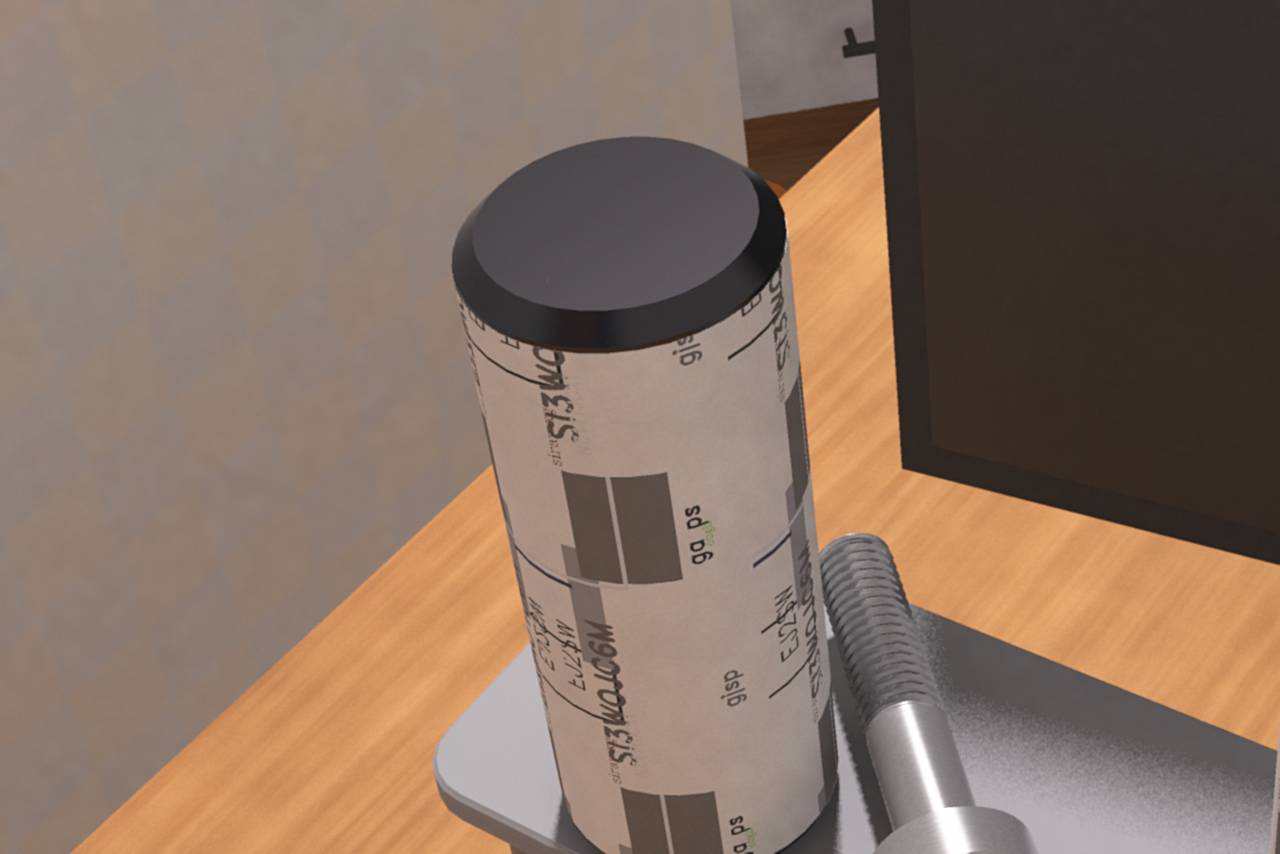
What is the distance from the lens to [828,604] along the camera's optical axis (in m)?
0.480

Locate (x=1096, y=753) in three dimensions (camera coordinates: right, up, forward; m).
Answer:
(0.086, -0.062, 0.465)

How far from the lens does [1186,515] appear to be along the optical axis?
0.582 m

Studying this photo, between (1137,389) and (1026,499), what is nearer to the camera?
(1137,389)

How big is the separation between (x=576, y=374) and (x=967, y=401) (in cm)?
23.8

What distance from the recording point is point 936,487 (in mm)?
762

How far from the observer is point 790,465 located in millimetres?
401

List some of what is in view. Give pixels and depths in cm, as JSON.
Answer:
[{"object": "can", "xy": [656, 490], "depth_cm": 38.5}]

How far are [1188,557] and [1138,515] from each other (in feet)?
0.475

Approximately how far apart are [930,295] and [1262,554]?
3.91 inches

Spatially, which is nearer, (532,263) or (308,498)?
(532,263)

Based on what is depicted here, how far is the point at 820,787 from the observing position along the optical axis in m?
0.452

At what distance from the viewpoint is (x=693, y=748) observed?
42.5cm

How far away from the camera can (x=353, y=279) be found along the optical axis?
1115mm

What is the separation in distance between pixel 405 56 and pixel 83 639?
291 millimetres

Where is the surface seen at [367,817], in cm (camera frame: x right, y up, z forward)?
(-7.6, -10.9, 68.9)

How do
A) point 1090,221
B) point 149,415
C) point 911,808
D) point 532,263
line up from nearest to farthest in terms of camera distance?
point 532,263, point 911,808, point 1090,221, point 149,415

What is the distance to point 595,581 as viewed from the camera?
401mm
